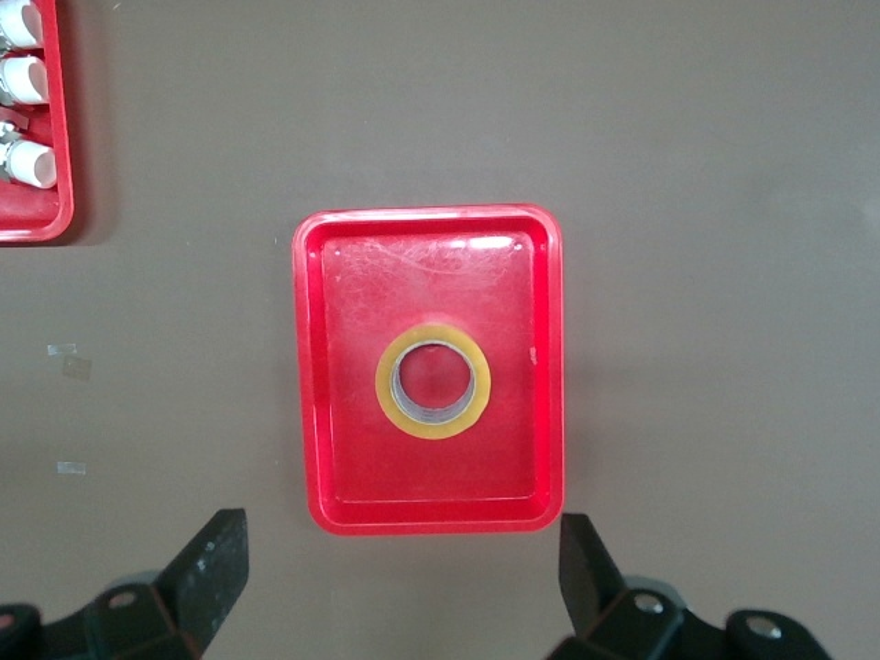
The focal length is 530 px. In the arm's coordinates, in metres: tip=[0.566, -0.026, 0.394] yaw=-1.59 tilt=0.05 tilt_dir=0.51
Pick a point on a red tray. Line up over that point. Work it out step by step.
Red tray: pixel (475, 271)
Where the gripper would land: (439, 361)
Offset right in the picture ~ 0.038 m
Offset up in the picture ~ 0.094 m
Picture right, in the arm's axes = (cos(yaw), sin(yaw)) = (cos(-1.59), sin(-1.59)) = (-0.019, -1.000)
Picture up, in the arm's axes = (-sin(yaw), cos(yaw)) = (1.000, -0.019)
Move = offset right * picture right + offset up * picture up = 0.038 * (-0.019, -1.000) + 0.094 * (1.000, -0.019) = (0.093, -0.040) m
New position = tip + move = (0.566, -0.026) + (0.093, -0.040) = (0.659, -0.066) m
Length of the move = sqrt(0.093**2 + (-0.040)**2) = 0.101 m
Lined up before the move (within 0.02 m)? 0.101 >= 0.02, so no
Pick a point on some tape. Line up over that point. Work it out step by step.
Tape: pixel (426, 422)
Where the gripper would land: (439, 361)
Offset right in the picture ~ -0.012 m
Offset up in the picture ~ -0.055 m
Picture right, in the arm's axes = (cos(yaw), sin(yaw)) = (cos(-1.59), sin(-1.59)) = (-0.019, -1.000)
Picture up, in the arm's axes = (-sin(yaw), cos(yaw)) = (1.000, -0.019)
Move = offset right * picture right + offset up * picture up = -0.012 * (-0.019, -1.000) + (-0.055) * (1.000, -0.019) = (-0.055, 0.013) m
New position = tip + move = (0.566, -0.026) + (-0.055, 0.013) = (0.511, -0.013) m
Length of the move = sqrt((-0.055)**2 + 0.013**2) = 0.057 m
Lined up before the move (within 0.02 m)? 0.057 >= 0.02, so no
